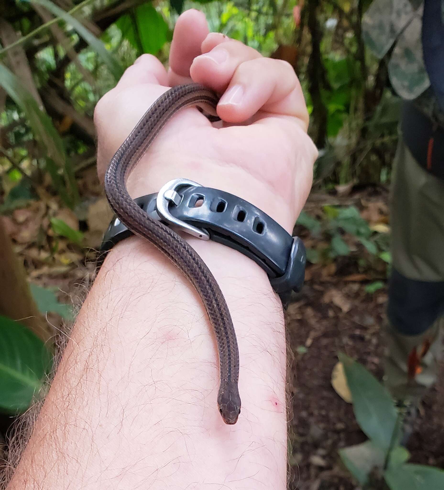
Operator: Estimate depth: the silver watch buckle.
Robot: approximately 21.1 centimeters
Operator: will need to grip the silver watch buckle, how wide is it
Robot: approximately 2.4 centimeters
